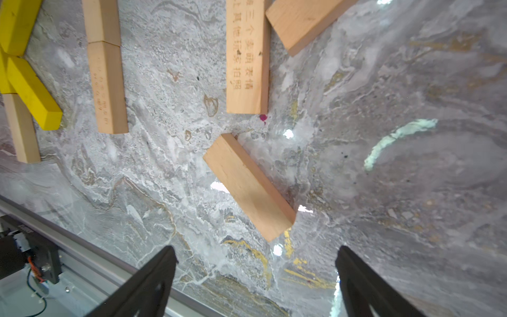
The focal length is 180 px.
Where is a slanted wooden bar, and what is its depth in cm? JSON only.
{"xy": [248, 186], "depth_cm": 12.3}
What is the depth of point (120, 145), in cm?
19.1
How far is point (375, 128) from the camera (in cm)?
10.1
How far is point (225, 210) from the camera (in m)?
0.152
